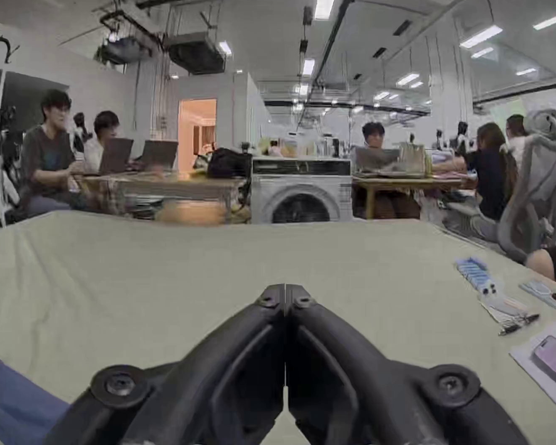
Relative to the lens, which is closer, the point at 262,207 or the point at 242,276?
the point at 242,276

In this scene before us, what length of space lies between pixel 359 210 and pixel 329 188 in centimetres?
31.2

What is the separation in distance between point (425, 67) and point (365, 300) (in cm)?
779.8

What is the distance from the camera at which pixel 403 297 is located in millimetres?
465

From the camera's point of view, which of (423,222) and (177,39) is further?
(177,39)

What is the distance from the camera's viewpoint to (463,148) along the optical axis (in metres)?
3.023

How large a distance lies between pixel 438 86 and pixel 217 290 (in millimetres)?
7080

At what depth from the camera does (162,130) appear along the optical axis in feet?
18.391

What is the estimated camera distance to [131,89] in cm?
481.3

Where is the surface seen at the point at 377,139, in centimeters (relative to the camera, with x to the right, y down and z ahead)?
(95.2, -77.2, 204.9)

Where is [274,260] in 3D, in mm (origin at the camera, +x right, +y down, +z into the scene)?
(-10, 110, 693)

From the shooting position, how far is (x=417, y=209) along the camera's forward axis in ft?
5.345

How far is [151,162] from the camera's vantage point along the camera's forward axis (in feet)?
4.732

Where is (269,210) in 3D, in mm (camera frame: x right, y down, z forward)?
(-52, -70, 1407)

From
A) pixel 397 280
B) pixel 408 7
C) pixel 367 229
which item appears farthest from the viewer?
pixel 408 7

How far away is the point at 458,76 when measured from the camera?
4269 mm

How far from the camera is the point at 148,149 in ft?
4.554

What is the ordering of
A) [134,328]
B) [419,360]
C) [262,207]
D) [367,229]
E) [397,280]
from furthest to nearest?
1. [262,207]
2. [367,229]
3. [397,280]
4. [134,328]
5. [419,360]

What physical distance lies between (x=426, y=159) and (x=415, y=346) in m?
1.343

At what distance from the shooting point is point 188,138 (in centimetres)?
601.2

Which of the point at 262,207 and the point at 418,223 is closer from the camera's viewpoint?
the point at 418,223

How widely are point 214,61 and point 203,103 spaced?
4.166 ft

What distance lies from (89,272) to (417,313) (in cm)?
77.2
